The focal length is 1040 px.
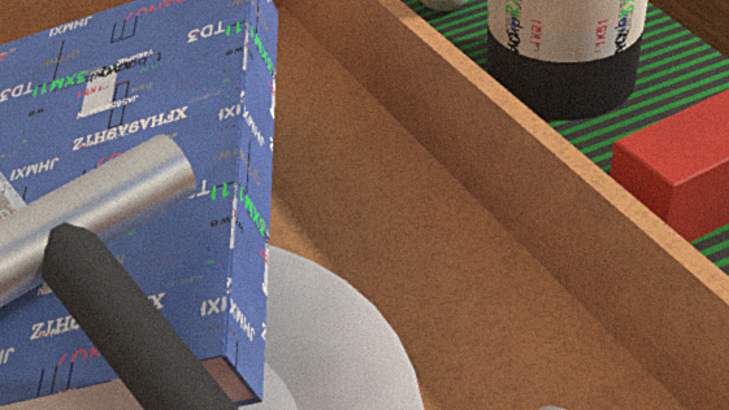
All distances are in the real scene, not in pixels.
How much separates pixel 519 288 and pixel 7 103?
271 millimetres

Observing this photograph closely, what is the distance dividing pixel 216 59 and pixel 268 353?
0.455 ft

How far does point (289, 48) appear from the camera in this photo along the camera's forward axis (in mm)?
671

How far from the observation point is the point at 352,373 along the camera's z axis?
45.3cm

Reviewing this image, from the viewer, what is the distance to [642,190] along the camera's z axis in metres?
0.505

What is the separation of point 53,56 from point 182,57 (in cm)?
8.5

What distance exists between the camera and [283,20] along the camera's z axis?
27.46 inches

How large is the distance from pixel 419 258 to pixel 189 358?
198mm

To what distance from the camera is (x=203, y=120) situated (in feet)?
1.495

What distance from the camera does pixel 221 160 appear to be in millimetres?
434

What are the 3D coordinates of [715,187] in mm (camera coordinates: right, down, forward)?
(167, -8, 503)

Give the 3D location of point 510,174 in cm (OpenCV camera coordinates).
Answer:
(7.0, -1.5, 50.7)

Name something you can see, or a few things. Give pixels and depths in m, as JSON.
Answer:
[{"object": "hammer", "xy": [117, 325], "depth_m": 0.345}, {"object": "block", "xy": [720, 156], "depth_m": 0.496}]

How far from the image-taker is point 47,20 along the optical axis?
24.82 inches

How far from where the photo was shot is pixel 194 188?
0.394 meters
